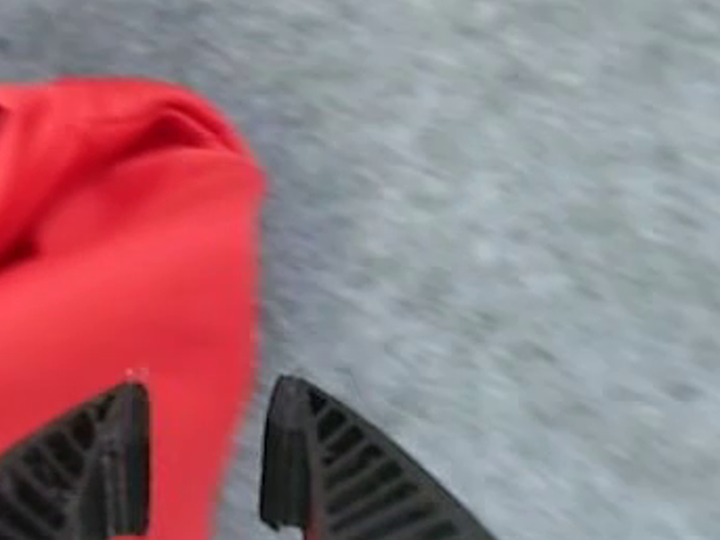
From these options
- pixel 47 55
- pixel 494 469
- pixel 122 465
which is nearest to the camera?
pixel 122 465

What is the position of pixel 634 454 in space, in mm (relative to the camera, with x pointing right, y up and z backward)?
(50, -34, -187)

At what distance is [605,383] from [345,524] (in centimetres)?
10.2

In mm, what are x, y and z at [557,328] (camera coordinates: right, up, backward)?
(38, -11, -193)

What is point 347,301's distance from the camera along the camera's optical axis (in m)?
0.197

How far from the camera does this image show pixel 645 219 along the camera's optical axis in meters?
0.195

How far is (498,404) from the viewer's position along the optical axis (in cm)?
19.0

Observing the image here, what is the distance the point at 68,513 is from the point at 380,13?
5.54 inches

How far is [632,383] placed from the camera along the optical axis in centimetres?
19.0

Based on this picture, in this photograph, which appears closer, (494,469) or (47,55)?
(494,469)

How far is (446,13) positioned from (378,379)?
79mm

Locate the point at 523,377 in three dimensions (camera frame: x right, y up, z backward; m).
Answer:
(0.031, -0.020, -0.191)

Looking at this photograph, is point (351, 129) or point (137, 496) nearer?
point (137, 496)

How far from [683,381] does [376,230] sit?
6.4 cm

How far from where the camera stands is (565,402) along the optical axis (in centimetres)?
18.9

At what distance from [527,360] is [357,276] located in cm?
3.7

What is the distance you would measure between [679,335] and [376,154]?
0.068m

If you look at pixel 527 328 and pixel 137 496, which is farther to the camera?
pixel 527 328

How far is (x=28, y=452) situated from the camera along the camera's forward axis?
107mm

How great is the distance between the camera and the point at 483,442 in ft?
0.618

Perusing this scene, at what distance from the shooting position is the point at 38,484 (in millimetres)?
103

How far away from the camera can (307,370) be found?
194 millimetres

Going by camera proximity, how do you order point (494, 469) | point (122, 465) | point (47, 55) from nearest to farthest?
point (122, 465) → point (494, 469) → point (47, 55)
